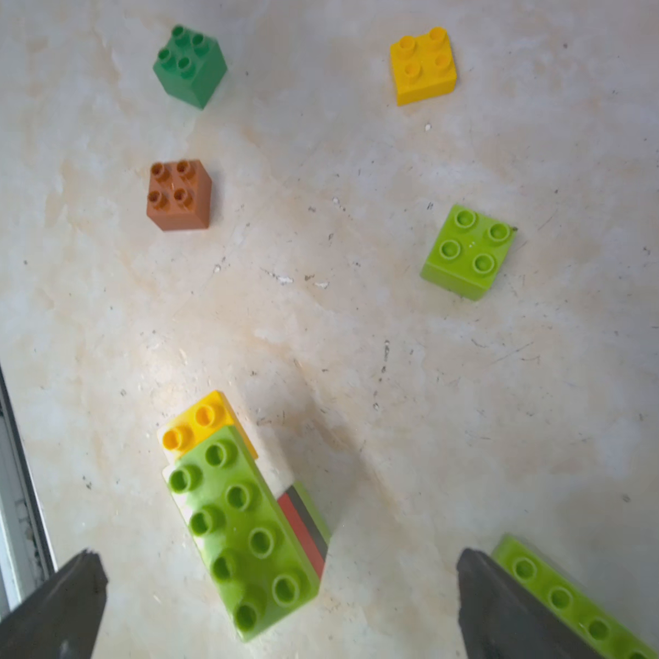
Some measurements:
With +z pointing forward from the camera, does the long studded lime brick located at x=253, y=557 have the lesser z coordinate compared with the dark green lego brick located at x=191, y=65?
A) yes B) no
A
Mirror this picture across its horizontal midline: is the orange brick located at x=180, y=184 now left or right of centre?
A) left B) right
A
If the photo is cropped starting at the lower edge, would the long studded lime brick located at x=253, y=557 be removed before the orange brick located at x=180, y=184?
A) no B) yes
B
